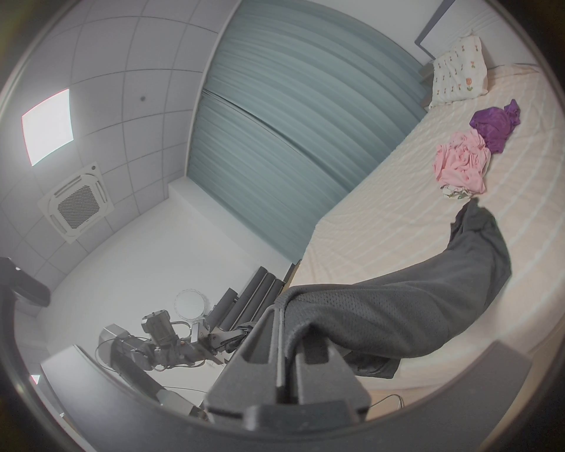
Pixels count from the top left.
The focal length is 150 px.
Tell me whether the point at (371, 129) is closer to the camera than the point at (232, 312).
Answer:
yes
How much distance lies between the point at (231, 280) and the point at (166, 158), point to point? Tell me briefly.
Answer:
That's roughly 7.9 feet.
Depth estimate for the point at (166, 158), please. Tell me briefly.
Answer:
Maybe 6.9 feet.
